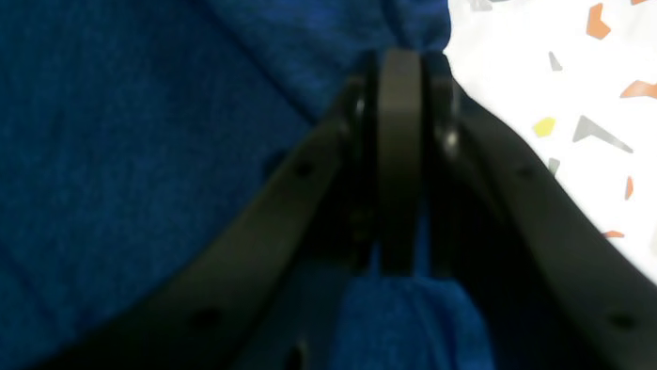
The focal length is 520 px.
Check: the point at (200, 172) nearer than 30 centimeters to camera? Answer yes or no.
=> yes
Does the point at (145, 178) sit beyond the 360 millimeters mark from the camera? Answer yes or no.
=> no
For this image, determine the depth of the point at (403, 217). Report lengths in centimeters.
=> 9.7 centimeters from the camera.
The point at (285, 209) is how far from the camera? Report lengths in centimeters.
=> Depth: 7.7 centimeters.
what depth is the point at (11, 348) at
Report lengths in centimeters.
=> 20.2 centimeters, roughly.
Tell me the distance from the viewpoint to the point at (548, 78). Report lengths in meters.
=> Its depth is about 0.173 meters.
